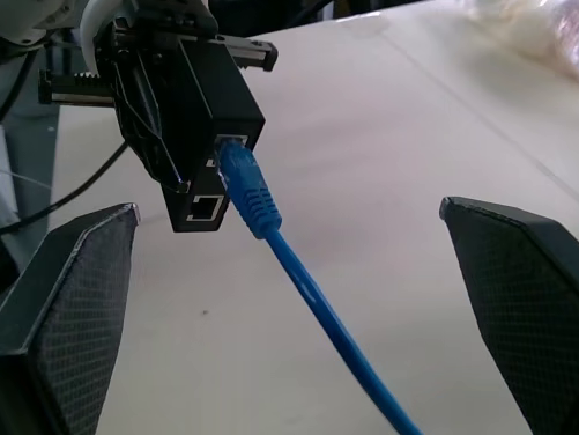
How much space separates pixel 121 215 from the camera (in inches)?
3.59

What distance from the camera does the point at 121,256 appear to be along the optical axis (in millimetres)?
89

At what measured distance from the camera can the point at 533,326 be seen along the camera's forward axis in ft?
0.248

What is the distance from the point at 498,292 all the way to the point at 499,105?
17.33 inches

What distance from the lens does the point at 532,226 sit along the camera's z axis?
0.261 feet

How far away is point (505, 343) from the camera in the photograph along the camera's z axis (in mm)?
84

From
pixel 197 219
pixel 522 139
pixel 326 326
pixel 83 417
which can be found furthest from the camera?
pixel 522 139

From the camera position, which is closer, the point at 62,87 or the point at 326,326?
the point at 326,326

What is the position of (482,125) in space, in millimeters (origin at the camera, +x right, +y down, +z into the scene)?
(185, -89, 447)

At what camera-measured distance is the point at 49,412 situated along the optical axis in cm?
6.0

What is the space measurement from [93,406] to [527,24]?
23.55 inches

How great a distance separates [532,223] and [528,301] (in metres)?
0.013

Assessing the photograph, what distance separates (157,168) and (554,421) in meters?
0.128

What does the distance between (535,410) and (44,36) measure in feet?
0.879

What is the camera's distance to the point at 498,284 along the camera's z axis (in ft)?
0.278

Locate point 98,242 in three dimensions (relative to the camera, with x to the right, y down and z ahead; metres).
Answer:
(-0.033, 0.004, 0.078)

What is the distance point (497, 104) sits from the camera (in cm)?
47.1

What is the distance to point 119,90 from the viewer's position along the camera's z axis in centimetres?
16.9

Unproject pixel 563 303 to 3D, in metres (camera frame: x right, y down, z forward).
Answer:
(0.039, 0.012, 0.069)

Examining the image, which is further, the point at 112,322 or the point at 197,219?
the point at 197,219

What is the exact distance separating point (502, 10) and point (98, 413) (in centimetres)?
64.6

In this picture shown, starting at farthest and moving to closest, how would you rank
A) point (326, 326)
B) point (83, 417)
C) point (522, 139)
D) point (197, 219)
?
point (522, 139) → point (197, 219) → point (326, 326) → point (83, 417)

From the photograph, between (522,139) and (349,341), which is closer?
(349,341)
